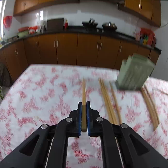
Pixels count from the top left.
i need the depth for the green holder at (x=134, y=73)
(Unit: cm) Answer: about 24.6 centimetres
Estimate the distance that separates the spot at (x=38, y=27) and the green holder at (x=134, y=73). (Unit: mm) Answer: about 2163 millimetres
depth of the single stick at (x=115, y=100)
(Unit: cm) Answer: about 25.6 centimetres
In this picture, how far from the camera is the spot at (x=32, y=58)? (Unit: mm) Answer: about 1381 millimetres
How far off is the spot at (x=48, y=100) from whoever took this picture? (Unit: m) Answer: about 0.237 metres
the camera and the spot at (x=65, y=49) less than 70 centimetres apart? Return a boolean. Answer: false
